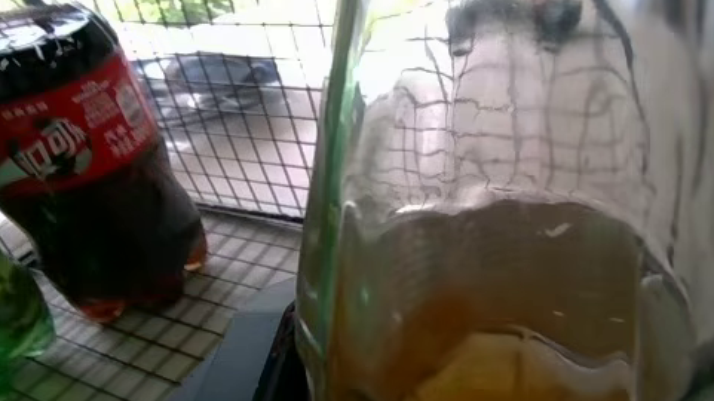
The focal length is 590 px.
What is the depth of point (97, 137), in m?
0.20
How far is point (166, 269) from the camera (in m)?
0.24
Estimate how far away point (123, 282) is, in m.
0.23
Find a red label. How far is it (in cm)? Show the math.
Position in the image: (52, 141)
Edges: (42, 93), (76, 186)
Apparent size = √((76 - 42)² + (186 - 93)²) = 99 px
Real size ≈ 3.2 cm
Distance from the camera = focal length × real size / apparent size = 590 × 3.2 / 99 = 19.1 cm
